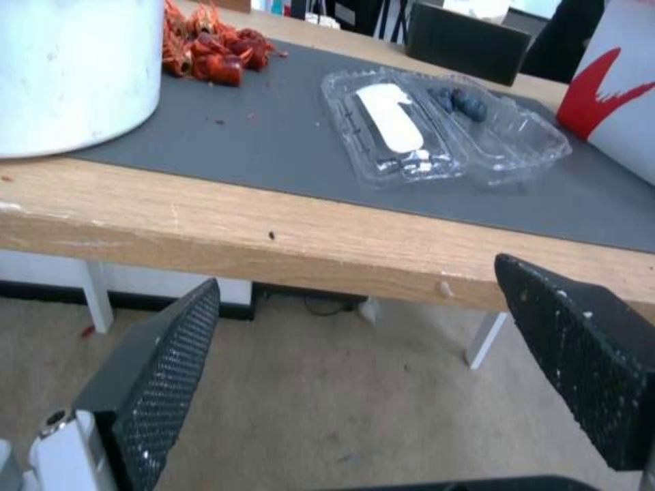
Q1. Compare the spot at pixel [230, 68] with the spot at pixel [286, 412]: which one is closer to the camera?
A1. The spot at pixel [230, 68]

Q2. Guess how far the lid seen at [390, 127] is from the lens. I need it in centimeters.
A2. 31.5 centimetres

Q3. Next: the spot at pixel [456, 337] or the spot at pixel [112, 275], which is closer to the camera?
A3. The spot at pixel [112, 275]

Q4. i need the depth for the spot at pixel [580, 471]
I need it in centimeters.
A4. 102.5 centimetres

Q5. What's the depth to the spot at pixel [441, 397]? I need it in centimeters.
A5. 109.5 centimetres

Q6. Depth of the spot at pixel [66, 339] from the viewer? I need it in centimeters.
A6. 99.2 centimetres

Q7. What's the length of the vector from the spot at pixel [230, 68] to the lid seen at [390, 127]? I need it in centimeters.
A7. 18.5 centimetres

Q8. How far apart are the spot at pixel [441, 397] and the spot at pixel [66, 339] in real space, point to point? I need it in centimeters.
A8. 117.7 centimetres

